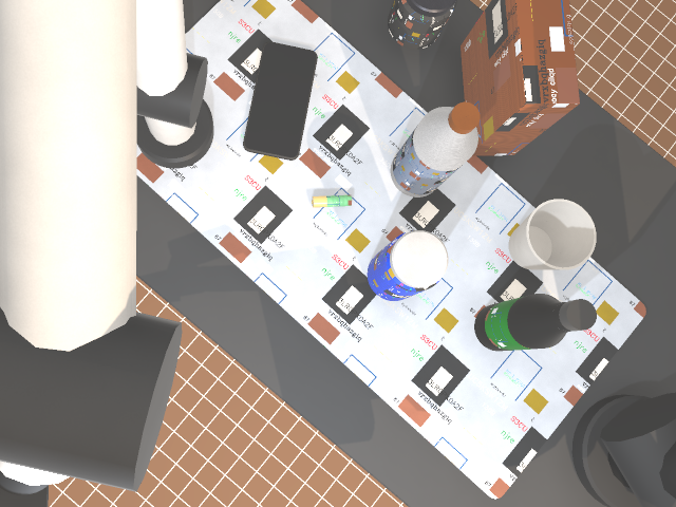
Estimate the camera's range to the cup at column 554, row 237. In metres, please.
Answer: I'd estimate 0.938m.
depth of the battery at column 332, row 201
In metres, please.
Answer: Estimated at 0.906m.
how far away is the bottle at column 436, row 149 from the camera in this shot
In metres, please.
Answer: It's 0.778m away.
distance from camera to the point at column 654, row 413? In metres, please.
Answer: Around 0.821m.
Any idea how far the bottle at column 436, row 149 is from the cup at column 554, row 237? In metres, please.
Answer: About 0.253m, straight-line.
